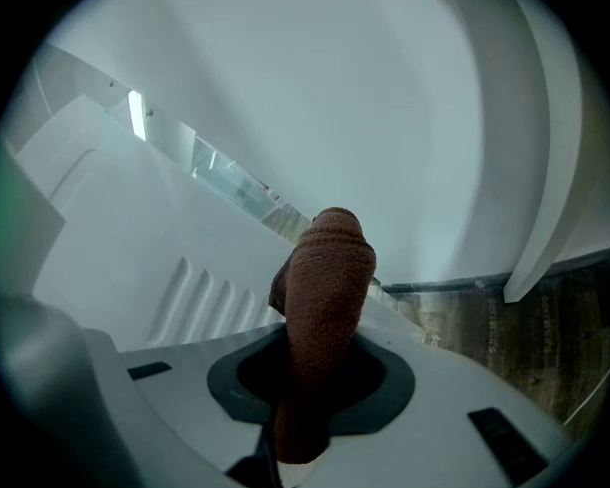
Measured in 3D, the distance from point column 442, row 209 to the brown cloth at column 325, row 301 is 25.2 cm.
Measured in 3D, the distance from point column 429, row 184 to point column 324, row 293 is 21.8 cm.
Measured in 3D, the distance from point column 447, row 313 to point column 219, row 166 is 383.9 cm.
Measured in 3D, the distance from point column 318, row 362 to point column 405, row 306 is 61.0 cm.
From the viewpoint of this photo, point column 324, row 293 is 6.3 cm away.
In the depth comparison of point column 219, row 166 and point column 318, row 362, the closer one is point column 318, row 362.
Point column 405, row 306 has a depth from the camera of 49.3 cm.
